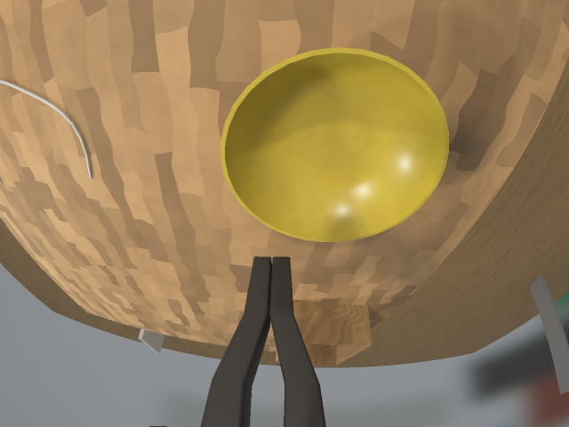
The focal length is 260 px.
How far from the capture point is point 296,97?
17.1 centimetres

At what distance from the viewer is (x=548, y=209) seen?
110.9 centimetres

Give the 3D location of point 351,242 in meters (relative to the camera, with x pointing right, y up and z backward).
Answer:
(0.077, -0.033, -0.294)

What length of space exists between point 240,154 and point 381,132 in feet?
0.36

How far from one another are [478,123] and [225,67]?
210 mm

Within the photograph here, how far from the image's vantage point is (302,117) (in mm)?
185

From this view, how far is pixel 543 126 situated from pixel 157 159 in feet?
4.85

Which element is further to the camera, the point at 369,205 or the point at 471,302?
the point at 471,302

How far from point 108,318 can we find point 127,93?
0.74 meters

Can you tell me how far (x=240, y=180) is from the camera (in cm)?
19.0

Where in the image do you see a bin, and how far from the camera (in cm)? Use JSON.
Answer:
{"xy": [332, 330], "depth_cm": 37.9}

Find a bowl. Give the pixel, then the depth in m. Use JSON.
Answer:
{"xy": [334, 145], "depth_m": 0.201}

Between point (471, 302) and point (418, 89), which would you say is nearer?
point (418, 89)

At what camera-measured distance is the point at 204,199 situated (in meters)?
0.26

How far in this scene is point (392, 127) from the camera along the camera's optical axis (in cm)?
18.0

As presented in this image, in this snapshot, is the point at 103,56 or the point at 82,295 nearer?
the point at 103,56

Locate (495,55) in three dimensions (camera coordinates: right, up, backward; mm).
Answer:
(161, 121, -129)

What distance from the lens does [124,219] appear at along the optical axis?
0.29 m

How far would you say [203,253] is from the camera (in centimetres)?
32.5
